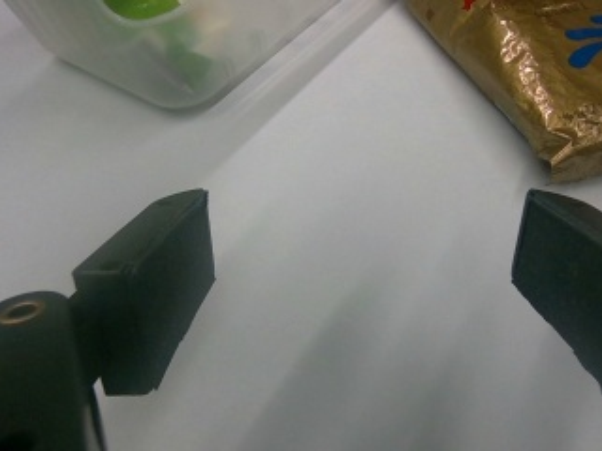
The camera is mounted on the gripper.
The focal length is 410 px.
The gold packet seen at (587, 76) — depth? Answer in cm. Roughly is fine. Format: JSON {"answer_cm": 15}
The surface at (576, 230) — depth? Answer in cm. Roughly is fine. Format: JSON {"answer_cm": 7}
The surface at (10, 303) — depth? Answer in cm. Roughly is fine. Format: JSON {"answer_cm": 7}
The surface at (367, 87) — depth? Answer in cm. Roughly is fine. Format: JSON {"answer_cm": 20}
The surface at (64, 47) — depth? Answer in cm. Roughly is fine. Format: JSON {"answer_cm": 22}
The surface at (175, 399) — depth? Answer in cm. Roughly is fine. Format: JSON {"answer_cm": 13}
